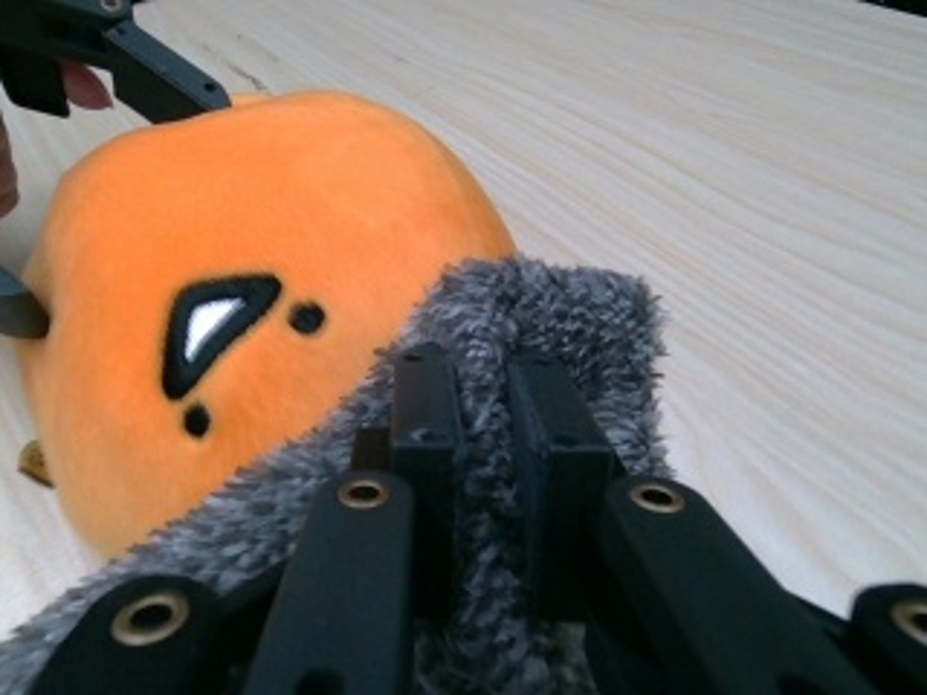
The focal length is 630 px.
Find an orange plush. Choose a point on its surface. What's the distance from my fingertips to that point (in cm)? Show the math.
Where the fingertips would meet: at (460, 384), depth ≈ 11.2 cm
Orange plush: at (262, 262), depth ≈ 13.2 cm
Forward = object depth − fingertip depth = 13.2 − 11.2 = 2.0 cm
Right of the fingertips ≈ -4.0 cm
Down from the fingertips ≈ -2.4 cm
Total distance = √(forward² + right² + down²) = √(2.0² + (-4.0)² + (-2.4)²) = 5.1 cm
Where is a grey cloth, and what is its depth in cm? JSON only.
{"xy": [551, 328], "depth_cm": 10.1}
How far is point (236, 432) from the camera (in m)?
0.12
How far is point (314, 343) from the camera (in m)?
0.12
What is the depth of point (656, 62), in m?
0.36
